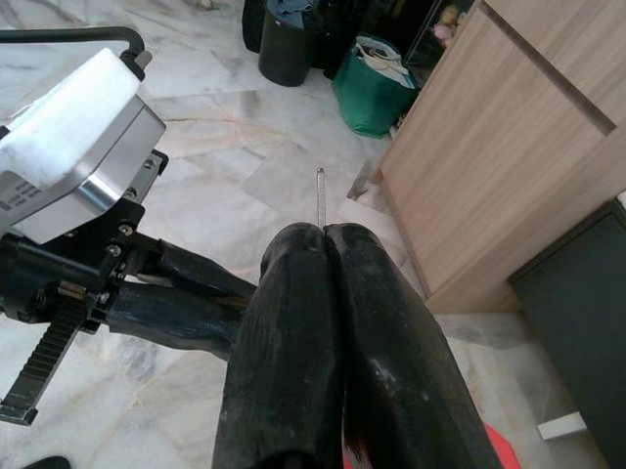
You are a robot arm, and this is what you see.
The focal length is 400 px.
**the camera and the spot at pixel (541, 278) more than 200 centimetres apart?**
No.

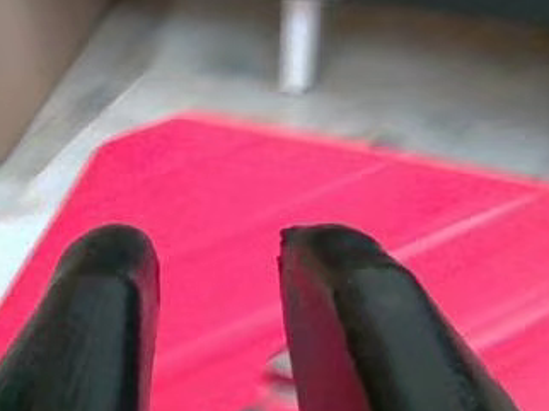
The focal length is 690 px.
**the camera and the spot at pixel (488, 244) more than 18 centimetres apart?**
Yes.

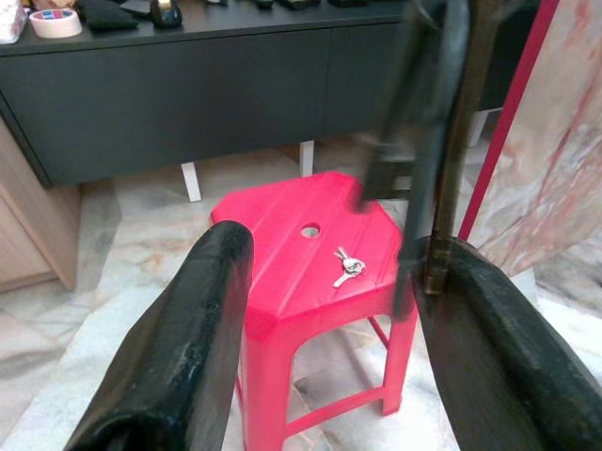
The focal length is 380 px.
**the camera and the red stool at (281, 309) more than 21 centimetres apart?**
Yes.

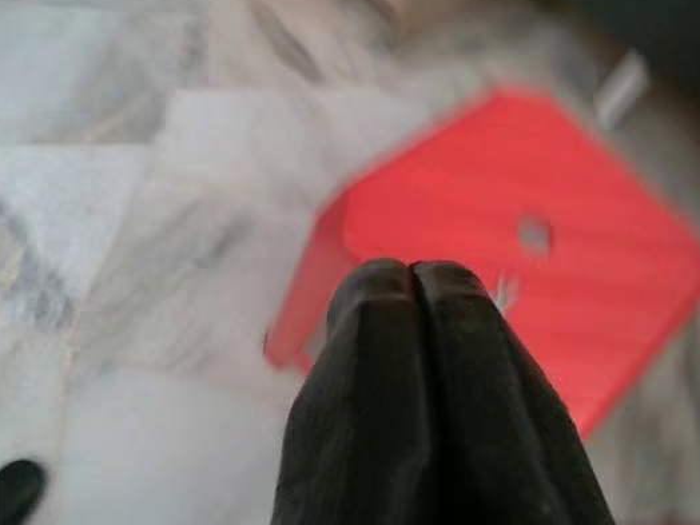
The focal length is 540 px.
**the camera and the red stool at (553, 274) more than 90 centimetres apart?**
No.

